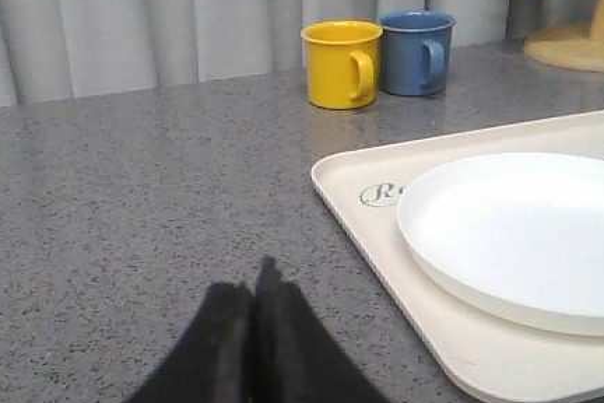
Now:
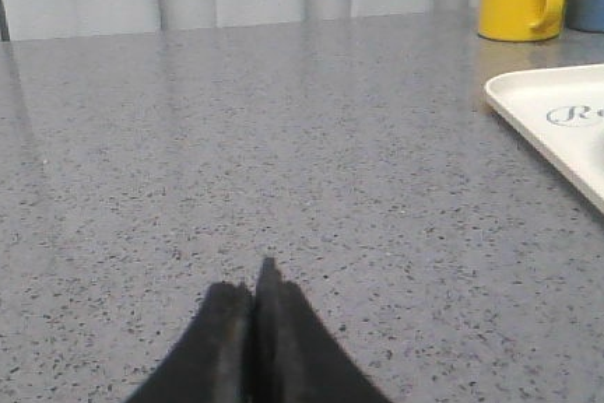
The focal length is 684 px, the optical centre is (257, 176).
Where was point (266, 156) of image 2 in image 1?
[129, 256]
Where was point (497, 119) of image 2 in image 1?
[321, 202]
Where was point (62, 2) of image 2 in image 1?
out of view
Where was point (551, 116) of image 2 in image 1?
[363, 197]
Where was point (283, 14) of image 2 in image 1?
[136, 79]
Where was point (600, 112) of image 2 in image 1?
[400, 191]
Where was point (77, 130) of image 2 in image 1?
out of view
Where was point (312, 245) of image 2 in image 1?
hidden
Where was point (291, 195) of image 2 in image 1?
[153, 299]
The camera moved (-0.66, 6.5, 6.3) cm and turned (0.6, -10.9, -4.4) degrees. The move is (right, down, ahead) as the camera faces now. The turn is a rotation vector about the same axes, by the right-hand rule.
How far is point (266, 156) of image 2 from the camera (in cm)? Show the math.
In image 1: (129, 256)
Lens distortion: small
Without the rotation = (129, 256) rotated by (-0.6, 10.9, 4.4) degrees = (254, 257)
Parallax in y = 257 - 156 = 101 px
Pixels from centre = 257 - 176 = 81 px
Depth = (focal length * move down - pixels from centre * move ahead) / parallax = (684 * 6.5 - 81 * 6.3) / 101 = (4446 - 510.3) / 101 = 3935.7 / 101 = 39.0 cm
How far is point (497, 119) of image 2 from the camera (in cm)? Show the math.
In image 1: (321, 202)
Lens distortion: small
Without the rotation = (321, 202) rotated by (-0.6, 10.9, 4.4) degrees = (454, 220)
Parallax in y = 220 - 119 = 101 px
Pixels from centre = 220 - 176 = 44 px
Depth = (focal length * move down - pixels from centre * move ahead) / parallax = (684 * 6.5 - 44 * 6.3) / 101 = (4446 - 277.2) / 101 = 4168.8 / 101 = 41.3 cm
